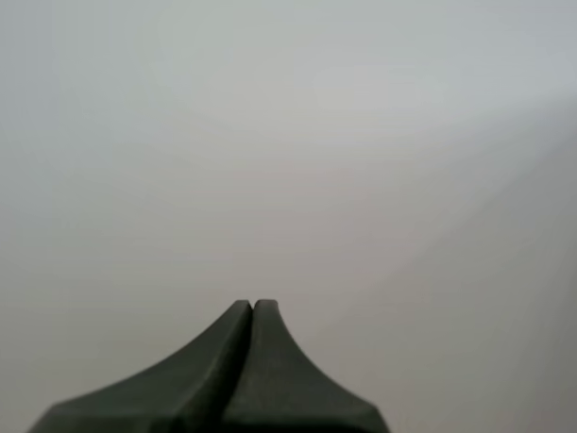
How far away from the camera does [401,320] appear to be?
17.08 inches

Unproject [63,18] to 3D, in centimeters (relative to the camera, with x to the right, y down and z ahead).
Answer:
(-29.5, -26.1, 48.2)

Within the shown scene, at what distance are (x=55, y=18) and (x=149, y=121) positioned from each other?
20.0 cm

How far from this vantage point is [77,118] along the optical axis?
45.6cm

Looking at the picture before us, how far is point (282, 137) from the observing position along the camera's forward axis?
0.447m

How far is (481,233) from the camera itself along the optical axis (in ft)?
1.413

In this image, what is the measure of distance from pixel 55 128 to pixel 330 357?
1.433 ft

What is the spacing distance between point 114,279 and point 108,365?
0.103 m

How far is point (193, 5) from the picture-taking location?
474mm

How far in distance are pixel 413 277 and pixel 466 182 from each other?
0.131m

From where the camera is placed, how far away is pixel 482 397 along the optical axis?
0.435 meters

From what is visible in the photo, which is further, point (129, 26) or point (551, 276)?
point (129, 26)

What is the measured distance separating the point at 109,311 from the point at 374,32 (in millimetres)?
473

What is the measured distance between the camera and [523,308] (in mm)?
431

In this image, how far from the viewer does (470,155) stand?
0.434 metres

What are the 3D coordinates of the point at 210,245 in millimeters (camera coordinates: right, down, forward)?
(-93, 35, 438)

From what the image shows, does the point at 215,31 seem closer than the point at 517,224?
No

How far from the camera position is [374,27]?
0.457 m

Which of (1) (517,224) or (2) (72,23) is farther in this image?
(2) (72,23)

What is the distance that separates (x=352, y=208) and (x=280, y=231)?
90 mm

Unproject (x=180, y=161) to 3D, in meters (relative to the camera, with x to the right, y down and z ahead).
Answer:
(-0.130, -0.066, 0.444)
